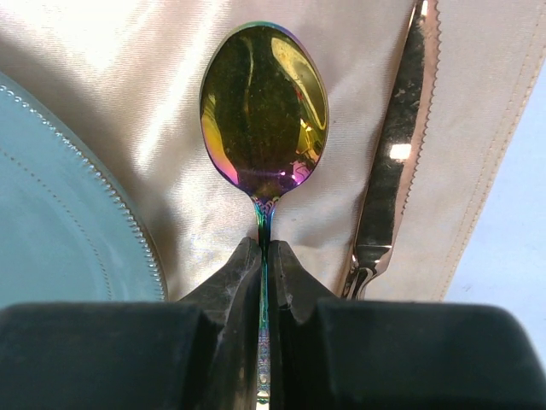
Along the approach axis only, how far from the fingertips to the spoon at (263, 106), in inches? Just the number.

0.3

